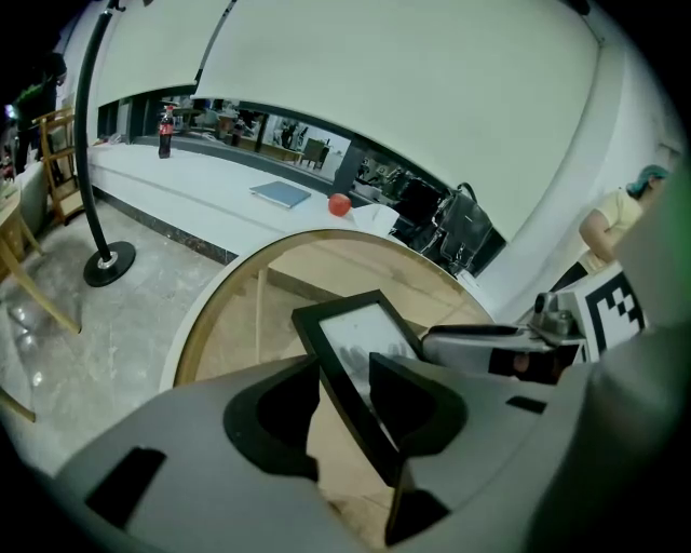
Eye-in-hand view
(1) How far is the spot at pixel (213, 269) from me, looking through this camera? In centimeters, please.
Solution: roughly 63.0 cm
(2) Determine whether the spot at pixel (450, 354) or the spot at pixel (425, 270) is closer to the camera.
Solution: the spot at pixel (450, 354)
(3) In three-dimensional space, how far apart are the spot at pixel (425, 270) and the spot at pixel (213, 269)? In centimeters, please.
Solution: roughly 85.4 cm
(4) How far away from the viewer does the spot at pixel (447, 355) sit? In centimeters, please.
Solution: roughly 11.3 cm
